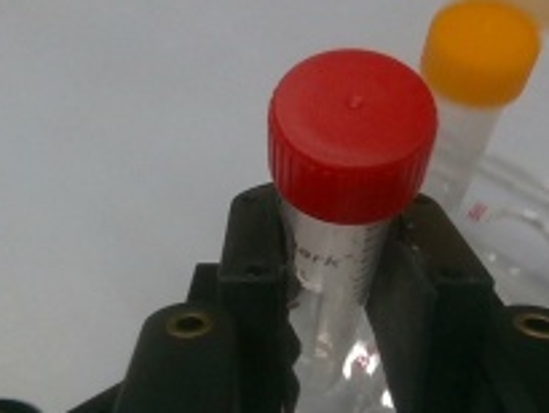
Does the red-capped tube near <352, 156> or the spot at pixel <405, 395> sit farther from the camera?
It's the spot at pixel <405, 395>.

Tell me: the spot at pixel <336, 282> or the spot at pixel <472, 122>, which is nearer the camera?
That's the spot at pixel <336, 282>.

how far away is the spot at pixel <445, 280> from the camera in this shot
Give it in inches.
The spot at pixel <445, 280> sits about 2.9 inches away.

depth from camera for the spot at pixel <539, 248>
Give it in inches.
The depth is 8.7 inches.

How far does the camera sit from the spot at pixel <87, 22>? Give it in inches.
Somewhere near 12.1 inches.

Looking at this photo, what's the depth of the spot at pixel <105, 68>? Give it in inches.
11.2 inches or so.

